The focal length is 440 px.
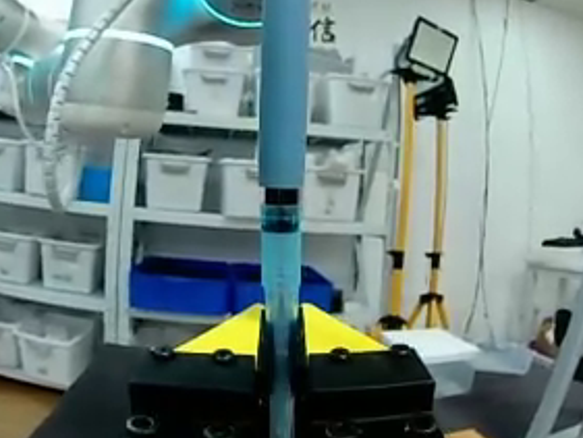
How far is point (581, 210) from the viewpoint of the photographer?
2731mm

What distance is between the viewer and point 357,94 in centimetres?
188.8

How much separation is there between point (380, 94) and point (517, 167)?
1.34 metres

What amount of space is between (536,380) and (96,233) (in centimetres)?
212.4

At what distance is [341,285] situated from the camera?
7.993 ft

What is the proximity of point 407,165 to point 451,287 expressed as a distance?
3.484 ft

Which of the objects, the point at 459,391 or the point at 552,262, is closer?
the point at 459,391

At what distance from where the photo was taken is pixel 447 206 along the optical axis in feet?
8.23

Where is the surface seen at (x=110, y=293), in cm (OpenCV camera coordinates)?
(-76.4, 33.9, 175.0)

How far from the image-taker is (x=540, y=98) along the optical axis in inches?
105.11

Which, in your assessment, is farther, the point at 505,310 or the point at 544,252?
the point at 505,310

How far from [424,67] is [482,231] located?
49.00 inches

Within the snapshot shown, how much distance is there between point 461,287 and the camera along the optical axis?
8.293 feet

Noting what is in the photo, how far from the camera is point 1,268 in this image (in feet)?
5.56

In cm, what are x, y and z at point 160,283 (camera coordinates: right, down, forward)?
(-52.7, 27.2, 172.2)

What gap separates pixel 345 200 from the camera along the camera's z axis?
6.226 feet

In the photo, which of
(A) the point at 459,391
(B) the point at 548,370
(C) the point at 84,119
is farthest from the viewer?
(B) the point at 548,370

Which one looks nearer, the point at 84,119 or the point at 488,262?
the point at 84,119

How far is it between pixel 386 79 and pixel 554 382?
1.80 m

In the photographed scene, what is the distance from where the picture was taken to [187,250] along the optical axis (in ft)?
7.63

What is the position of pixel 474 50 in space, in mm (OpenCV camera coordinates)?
(1219, -1071, 2556)

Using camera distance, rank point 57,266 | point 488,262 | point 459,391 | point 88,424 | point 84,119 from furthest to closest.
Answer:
point 488,262, point 57,266, point 459,391, point 88,424, point 84,119

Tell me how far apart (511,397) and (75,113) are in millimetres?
599
